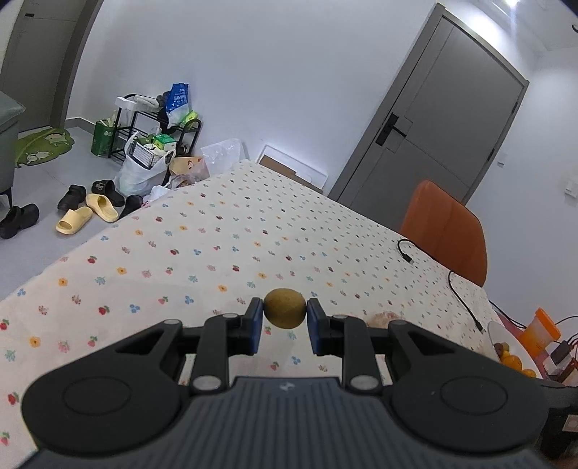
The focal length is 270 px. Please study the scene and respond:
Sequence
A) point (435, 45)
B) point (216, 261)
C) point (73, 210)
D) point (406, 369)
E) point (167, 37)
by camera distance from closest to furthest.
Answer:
point (406, 369) < point (216, 261) < point (73, 210) < point (435, 45) < point (167, 37)

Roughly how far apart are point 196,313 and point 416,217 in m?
0.603

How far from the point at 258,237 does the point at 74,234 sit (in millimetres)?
1235

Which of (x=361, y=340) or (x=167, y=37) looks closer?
(x=361, y=340)

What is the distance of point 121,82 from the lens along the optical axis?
157.2cm

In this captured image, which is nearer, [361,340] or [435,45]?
[361,340]

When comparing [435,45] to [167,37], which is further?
[167,37]

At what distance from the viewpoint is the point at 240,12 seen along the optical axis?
1.286 meters

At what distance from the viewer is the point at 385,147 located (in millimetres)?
1564

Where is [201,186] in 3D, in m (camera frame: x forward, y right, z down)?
(0.334, -0.112, -0.071)

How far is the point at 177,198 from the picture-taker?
28.3 centimetres

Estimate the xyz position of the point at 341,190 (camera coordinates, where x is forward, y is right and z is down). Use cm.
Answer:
(173.0, 36.0, -33.6)

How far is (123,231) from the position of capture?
7.91 inches

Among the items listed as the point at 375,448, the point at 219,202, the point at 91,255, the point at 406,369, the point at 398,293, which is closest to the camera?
the point at 375,448

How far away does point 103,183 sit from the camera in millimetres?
1301

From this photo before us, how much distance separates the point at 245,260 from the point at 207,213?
79 mm

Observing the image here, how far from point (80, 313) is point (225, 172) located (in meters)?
0.323

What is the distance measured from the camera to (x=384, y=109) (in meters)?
1.457

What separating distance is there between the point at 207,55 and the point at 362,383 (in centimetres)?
198.9

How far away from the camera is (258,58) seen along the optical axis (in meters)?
1.436

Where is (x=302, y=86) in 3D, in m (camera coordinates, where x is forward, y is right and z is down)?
(1.488, 0.093, -0.971)

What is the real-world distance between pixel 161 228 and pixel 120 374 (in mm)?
195

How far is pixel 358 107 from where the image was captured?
1492mm
